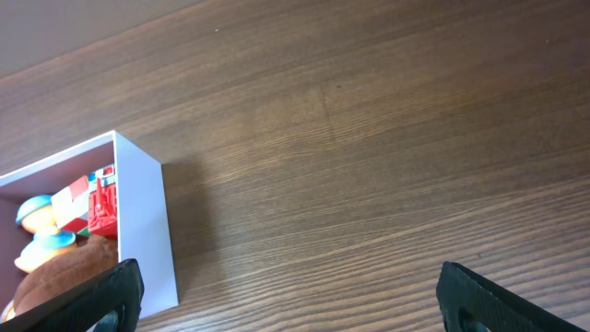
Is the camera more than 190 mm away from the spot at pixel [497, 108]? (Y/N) Y
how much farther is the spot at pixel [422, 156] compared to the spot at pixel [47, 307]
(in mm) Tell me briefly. 279 mm farther.
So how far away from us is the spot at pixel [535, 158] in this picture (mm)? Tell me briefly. Roughly 316 mm.
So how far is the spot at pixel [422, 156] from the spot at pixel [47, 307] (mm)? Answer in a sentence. It's about 347 mm.
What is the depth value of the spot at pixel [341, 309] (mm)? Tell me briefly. Somewhere near 293 mm.
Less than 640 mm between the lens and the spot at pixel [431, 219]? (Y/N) Y
